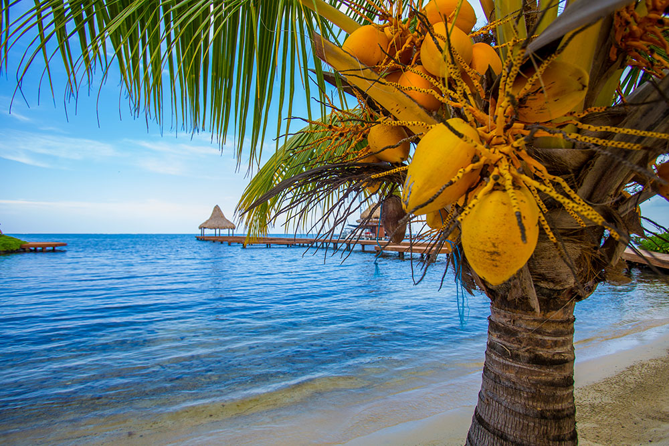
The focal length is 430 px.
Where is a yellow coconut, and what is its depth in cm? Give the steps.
Location: (500, 235)
Endpoints: (484, 279), (517, 188)
Apparent span = sqrt((517 - 484)^2 + (279 - 188)^2) = 97 px
Physical span: about 23.0 cm
Depth = focal length * physical span / apparent span = 430 * 23.0 / 97 = 102.0 cm
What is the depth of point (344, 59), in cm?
149.0
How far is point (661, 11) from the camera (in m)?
1.16
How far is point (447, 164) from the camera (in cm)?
103.9
